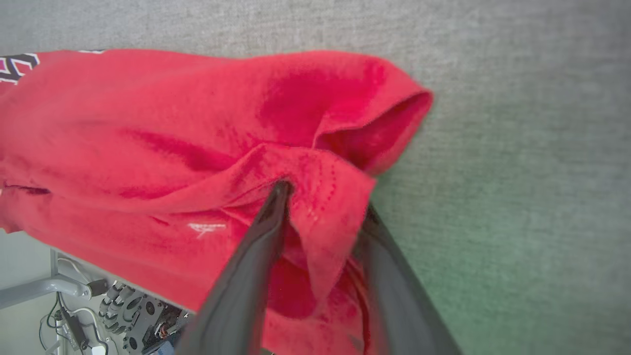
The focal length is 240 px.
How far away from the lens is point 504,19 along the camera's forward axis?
6.8 cm

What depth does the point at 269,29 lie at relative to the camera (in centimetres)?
9.3

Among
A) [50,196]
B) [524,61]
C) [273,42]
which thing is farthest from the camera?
[50,196]

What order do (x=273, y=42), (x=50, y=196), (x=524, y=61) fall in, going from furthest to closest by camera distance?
(x=50, y=196), (x=273, y=42), (x=524, y=61)

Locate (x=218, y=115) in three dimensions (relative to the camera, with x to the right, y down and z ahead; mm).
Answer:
(-38, -24, 96)

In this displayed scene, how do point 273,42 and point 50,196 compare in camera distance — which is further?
point 50,196

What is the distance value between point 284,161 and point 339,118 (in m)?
0.027

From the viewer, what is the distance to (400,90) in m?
0.077

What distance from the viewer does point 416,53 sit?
0.252ft

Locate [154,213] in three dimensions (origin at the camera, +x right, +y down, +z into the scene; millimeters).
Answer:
(-82, 20, 122)

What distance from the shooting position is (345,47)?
84 millimetres

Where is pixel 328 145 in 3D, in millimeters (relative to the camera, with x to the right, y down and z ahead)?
(5, -11, 88)

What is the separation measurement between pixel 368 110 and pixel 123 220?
0.490 ft

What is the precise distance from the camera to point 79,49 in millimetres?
136

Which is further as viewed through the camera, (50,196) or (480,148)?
(50,196)

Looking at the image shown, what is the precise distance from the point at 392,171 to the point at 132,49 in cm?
13.9

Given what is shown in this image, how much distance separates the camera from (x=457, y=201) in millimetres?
80

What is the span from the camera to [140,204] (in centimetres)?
12.1

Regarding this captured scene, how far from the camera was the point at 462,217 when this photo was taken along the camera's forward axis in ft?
0.264

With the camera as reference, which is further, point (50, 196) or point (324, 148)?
point (50, 196)

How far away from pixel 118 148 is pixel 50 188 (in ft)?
0.275

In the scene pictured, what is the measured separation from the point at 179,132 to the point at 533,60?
5.07 inches

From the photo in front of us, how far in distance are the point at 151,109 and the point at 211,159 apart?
3.4cm
